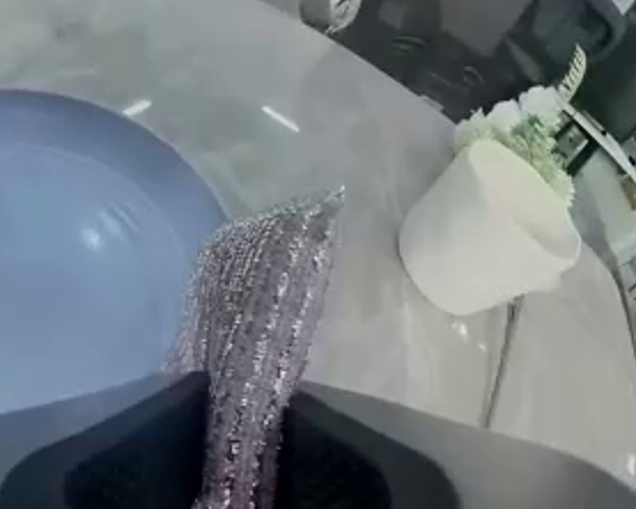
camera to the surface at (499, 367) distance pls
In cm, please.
24.8 cm

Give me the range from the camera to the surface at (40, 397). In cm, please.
11.3 cm

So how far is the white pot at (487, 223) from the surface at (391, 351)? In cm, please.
9.3 cm

